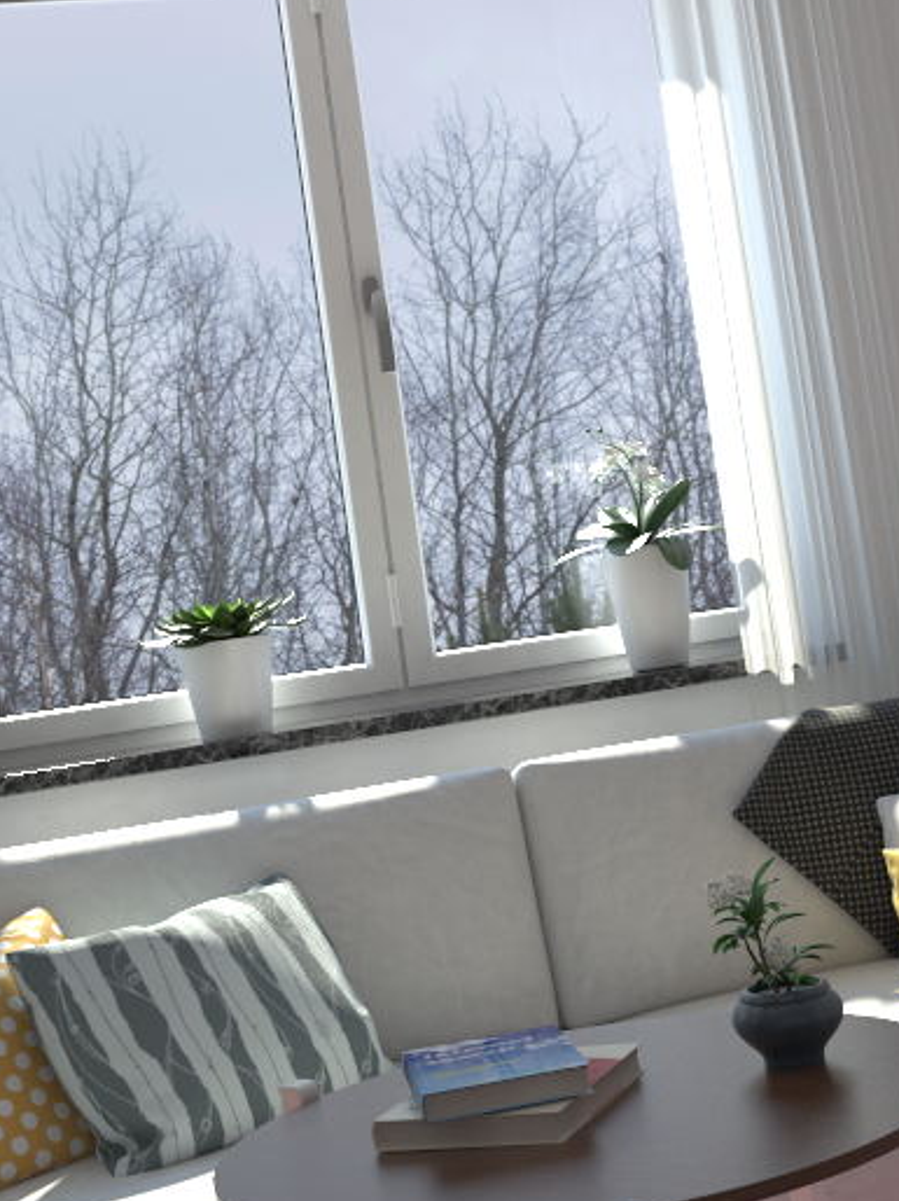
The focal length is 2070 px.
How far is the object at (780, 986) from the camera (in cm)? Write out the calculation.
Opposite edges: (759, 866), (810, 1065)
Physical span ≈ 17.5 cm
Apparent span = √((810 - 759)² + (1065 - 866)²) = 205 px
Distance from the camera = focal length · physical span / apparent span = 2070 · 17.5 / 205 = 176.7 cm
